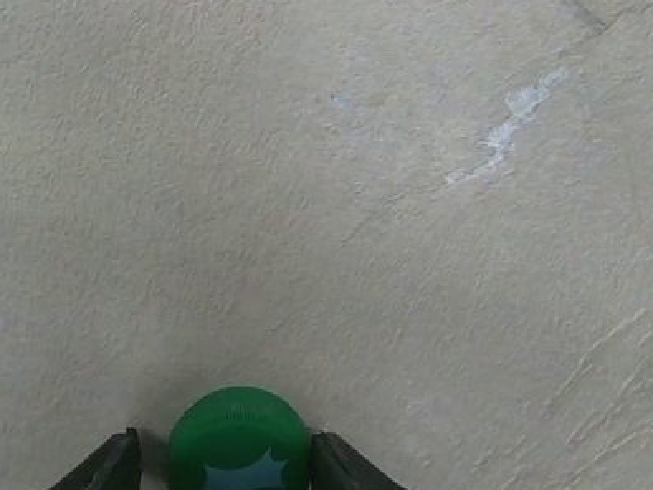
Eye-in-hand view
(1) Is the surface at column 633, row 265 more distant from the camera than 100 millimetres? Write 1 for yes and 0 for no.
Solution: 1
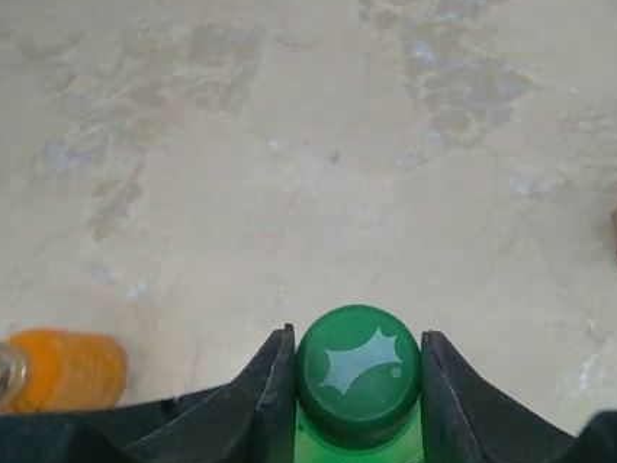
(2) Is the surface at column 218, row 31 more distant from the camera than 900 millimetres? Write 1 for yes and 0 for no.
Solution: 0
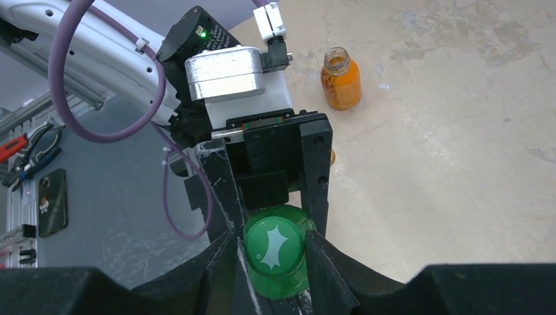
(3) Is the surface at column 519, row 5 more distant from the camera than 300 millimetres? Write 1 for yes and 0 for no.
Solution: 1
